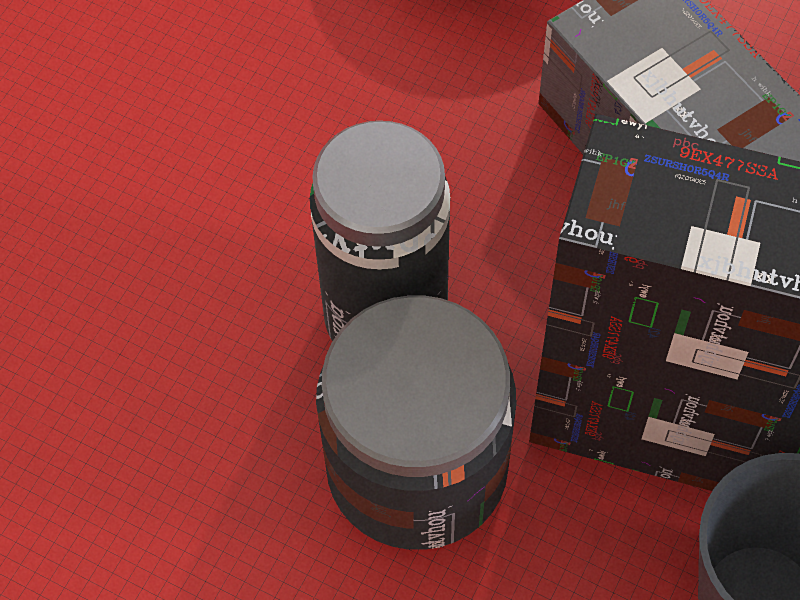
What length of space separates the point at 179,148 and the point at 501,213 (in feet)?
0.567

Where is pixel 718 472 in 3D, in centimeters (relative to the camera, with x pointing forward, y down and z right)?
(73.3, 7.8, 14.5)

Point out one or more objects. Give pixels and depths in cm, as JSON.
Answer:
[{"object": "jar", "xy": [378, 219], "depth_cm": 66.9}]

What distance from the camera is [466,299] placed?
31.61 inches

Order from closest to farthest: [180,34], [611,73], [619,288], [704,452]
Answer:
[619,288] < [704,452] < [611,73] < [180,34]

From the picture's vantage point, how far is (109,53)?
2.871ft

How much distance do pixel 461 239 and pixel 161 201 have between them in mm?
156

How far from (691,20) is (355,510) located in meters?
0.291

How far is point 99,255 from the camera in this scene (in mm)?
818

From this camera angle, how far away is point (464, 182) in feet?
2.737

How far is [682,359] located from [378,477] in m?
0.134

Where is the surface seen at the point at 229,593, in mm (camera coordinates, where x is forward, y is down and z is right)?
(736, 134, -78)

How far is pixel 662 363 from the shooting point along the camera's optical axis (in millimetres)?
655

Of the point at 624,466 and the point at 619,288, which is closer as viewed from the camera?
the point at 619,288

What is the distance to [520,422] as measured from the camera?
77.2 centimetres

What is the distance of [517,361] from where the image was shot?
78.7cm

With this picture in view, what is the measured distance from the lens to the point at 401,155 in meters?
0.683

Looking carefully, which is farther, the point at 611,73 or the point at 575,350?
the point at 611,73
